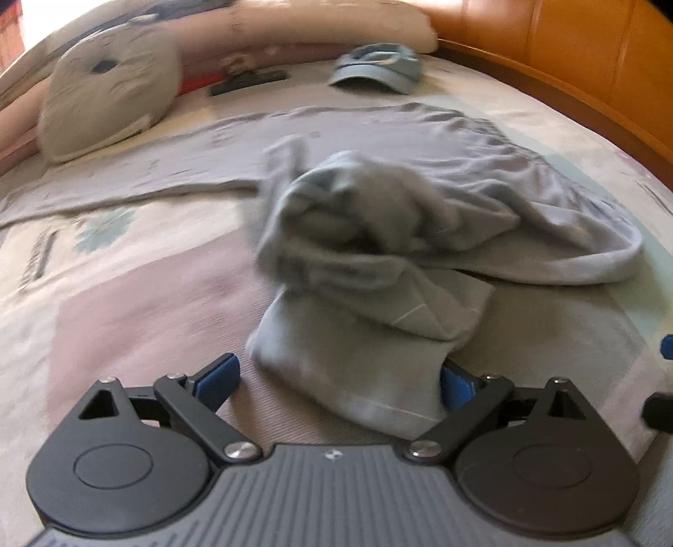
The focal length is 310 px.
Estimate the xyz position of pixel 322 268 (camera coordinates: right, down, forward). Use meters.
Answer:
(-0.004, -0.006, 0.122)

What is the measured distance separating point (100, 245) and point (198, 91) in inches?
19.29

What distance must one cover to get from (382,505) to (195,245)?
213mm

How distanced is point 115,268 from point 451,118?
0.41 meters

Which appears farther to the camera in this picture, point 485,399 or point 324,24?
point 324,24

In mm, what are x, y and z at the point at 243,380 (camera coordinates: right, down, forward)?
(-45, 47, 147)

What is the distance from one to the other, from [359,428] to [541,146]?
42.9cm

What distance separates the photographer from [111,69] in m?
0.37

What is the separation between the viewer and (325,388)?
12.6 centimetres

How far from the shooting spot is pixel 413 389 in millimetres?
121

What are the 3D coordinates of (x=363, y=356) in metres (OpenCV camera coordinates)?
(0.013, 0.030, 0.129)

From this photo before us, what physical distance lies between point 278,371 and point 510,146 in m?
0.34

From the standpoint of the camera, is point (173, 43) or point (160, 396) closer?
point (160, 396)

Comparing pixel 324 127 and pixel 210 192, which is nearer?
pixel 210 192

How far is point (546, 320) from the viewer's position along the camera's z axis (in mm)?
166

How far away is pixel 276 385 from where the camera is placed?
0.477 ft

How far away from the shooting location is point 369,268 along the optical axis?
4.92 inches

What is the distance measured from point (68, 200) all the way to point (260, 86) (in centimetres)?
39.0

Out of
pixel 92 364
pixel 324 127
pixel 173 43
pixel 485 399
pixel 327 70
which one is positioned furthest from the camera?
pixel 327 70

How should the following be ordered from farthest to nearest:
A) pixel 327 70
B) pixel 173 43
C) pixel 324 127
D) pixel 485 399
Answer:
pixel 327 70, pixel 173 43, pixel 324 127, pixel 485 399

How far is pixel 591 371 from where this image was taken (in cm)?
14.1

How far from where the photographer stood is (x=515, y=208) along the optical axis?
0.20 m

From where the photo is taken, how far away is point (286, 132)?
0.33m
